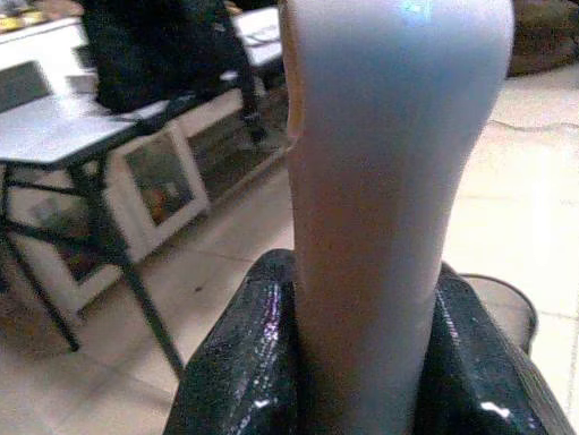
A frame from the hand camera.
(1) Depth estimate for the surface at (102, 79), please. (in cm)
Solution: 77.3 centimetres
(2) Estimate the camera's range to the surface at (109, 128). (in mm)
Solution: 747 millimetres
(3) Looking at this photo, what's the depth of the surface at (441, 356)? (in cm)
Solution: 6.2 centimetres
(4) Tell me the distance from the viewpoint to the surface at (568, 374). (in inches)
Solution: 34.0 inches
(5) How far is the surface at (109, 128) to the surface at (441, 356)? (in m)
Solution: 0.768 metres
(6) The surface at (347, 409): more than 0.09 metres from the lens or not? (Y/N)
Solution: N
